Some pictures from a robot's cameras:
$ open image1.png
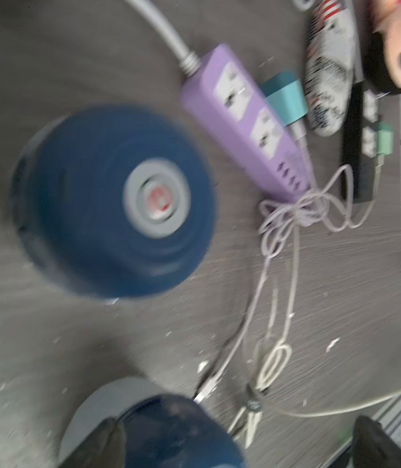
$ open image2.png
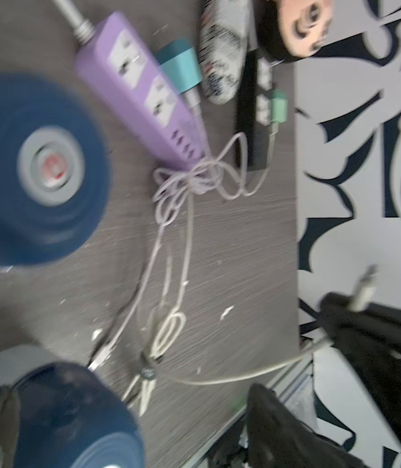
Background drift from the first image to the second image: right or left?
left

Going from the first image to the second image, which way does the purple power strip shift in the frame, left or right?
left

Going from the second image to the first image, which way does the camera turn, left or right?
left

